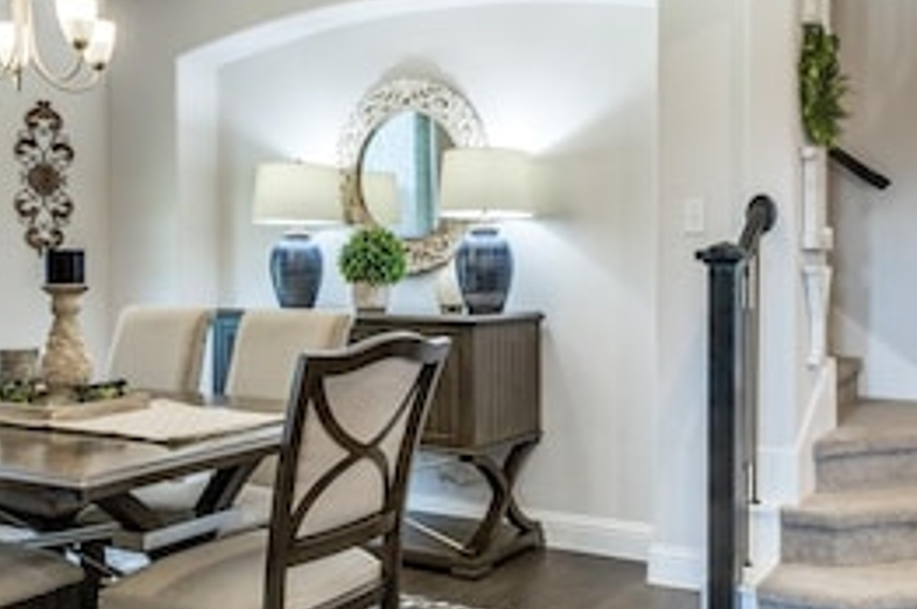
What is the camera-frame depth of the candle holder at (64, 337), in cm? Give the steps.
Edge pixels: (67, 284), (67, 389)
True span across the view ≈ 30.2 cm
Span in the image = 389 - 284 = 105 px
Focal length ≈ 980 px
Distance = focal length · true span / span in the image = 980 · 30.2 / 105 = 281.9 cm
